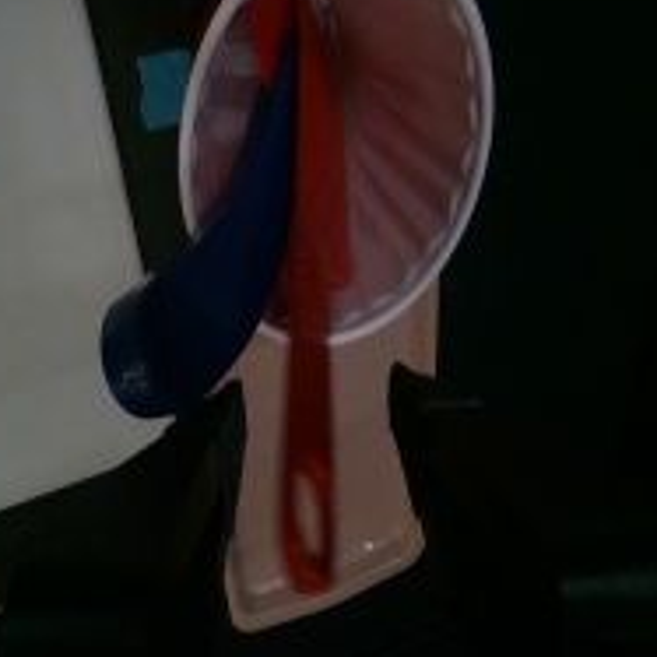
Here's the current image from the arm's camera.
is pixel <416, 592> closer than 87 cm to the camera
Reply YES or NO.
YES
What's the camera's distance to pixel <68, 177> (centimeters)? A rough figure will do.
It's 24 cm away.
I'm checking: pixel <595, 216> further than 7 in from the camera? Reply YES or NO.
YES
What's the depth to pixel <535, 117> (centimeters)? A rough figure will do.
Depth: 32 cm.
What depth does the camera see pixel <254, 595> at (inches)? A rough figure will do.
It's 15 in away.
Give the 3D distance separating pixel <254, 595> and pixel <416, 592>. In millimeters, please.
Just about 137 mm.
